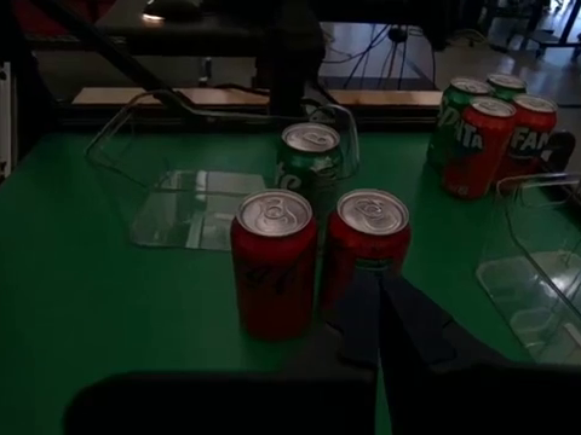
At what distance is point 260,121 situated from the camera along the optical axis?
2.073ft

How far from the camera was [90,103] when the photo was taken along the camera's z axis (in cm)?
65.9

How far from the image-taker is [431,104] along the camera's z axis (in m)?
0.73

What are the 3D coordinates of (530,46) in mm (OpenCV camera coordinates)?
(2663, -1904, 4117)

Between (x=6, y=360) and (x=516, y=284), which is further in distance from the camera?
(x=516, y=284)

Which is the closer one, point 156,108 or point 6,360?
point 6,360

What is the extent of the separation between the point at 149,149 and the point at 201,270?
0.26m

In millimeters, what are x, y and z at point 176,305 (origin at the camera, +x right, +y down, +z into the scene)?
(-104, 81, 373)

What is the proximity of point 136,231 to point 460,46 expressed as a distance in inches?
175.62

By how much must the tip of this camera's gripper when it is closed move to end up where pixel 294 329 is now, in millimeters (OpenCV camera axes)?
(-17, 76, 226)

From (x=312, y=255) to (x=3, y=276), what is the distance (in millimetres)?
309

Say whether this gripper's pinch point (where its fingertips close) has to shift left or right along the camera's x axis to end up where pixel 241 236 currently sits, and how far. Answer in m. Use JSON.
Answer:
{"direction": "left", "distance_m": 0.054}

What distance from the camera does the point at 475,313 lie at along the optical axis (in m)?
0.36

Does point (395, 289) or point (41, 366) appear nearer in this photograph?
point (395, 289)

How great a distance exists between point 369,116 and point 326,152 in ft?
1.20

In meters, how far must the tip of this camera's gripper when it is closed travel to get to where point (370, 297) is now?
0.02

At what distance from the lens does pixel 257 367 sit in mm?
324

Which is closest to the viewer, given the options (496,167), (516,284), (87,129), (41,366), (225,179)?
(41,366)

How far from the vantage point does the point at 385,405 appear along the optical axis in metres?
0.30

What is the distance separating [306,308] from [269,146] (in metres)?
0.34

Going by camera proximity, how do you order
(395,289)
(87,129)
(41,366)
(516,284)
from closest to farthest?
(395,289) < (41,366) < (516,284) < (87,129)

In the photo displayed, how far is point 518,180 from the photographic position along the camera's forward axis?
502 millimetres

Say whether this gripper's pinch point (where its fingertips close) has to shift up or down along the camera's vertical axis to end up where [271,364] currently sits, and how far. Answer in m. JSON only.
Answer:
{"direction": "down", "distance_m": 0.102}

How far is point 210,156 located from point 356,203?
339mm

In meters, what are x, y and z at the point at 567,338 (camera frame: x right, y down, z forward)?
(0.258, 0.114, 0.342)

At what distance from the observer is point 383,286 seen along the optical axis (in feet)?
0.30

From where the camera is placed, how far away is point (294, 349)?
33.7 centimetres
